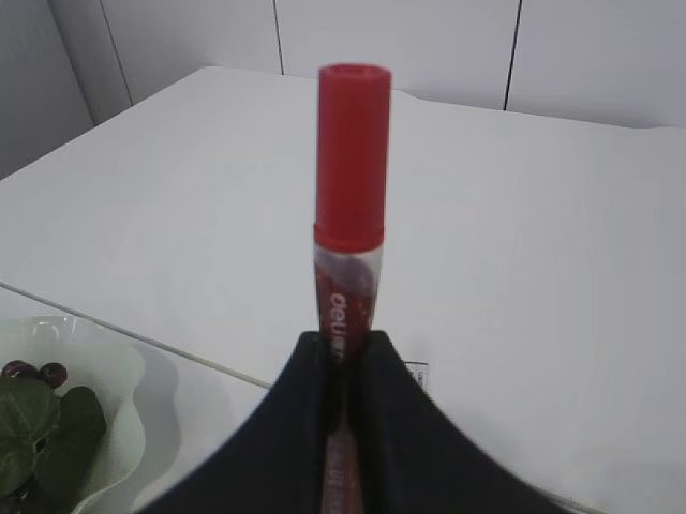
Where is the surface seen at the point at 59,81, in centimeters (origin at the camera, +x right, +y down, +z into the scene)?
(-63.7, -34.6, 118.3)

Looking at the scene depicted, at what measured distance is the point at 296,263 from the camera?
1.788 feet

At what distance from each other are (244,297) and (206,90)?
559 mm

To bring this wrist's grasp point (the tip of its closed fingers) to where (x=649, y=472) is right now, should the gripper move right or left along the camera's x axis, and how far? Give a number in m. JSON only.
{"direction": "right", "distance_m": 0.203}

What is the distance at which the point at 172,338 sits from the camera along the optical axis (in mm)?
472

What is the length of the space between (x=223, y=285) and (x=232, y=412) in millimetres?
151

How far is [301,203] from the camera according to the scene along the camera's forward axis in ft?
2.088

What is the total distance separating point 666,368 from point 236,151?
0.574 m

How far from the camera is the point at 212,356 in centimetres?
45.4

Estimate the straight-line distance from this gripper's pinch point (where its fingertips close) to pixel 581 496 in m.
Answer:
0.304

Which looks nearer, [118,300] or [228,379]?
[228,379]

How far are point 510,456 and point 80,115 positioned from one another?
123.7cm

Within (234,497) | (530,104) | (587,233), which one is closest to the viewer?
(234,497)

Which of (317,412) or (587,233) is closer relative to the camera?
(317,412)

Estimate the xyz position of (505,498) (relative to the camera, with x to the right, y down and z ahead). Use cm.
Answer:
(1.9, 3.0, 6.2)

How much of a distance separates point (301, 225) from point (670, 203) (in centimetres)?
41.4

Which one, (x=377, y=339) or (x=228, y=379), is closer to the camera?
(x=377, y=339)

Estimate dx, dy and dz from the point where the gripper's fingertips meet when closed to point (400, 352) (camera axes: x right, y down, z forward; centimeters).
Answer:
(4.8, 7.3, 32.4)

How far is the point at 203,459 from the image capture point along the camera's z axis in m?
0.378

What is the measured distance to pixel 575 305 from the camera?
47.7cm

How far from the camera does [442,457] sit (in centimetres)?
7.1

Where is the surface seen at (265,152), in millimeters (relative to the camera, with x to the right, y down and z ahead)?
(-113, -120, 747)

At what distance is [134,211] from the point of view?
0.642 m

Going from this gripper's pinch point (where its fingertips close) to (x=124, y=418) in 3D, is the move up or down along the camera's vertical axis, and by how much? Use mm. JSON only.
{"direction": "down", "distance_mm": 96}

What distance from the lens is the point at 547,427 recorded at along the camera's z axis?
15.05 inches

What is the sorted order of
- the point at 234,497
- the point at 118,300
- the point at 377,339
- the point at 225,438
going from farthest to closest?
the point at 118,300 → the point at 225,438 → the point at 377,339 → the point at 234,497

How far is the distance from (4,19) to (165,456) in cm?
103.0
